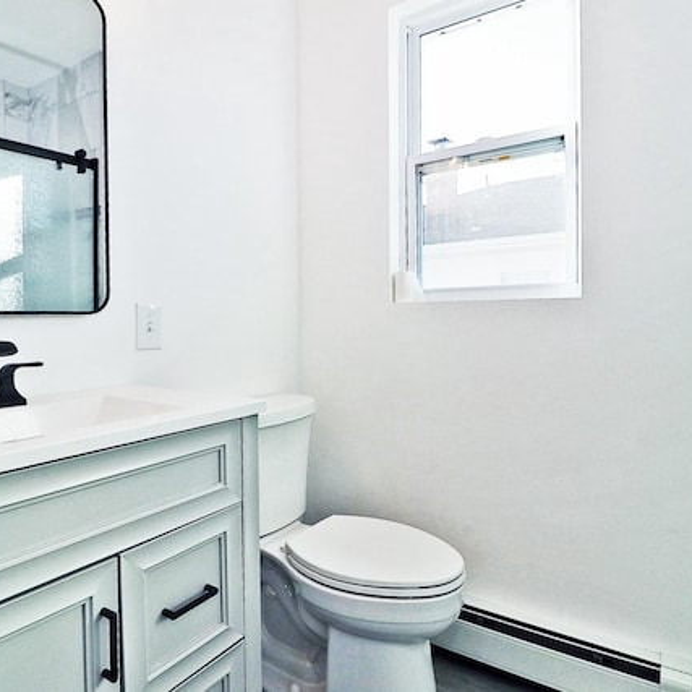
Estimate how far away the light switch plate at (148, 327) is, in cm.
139.4
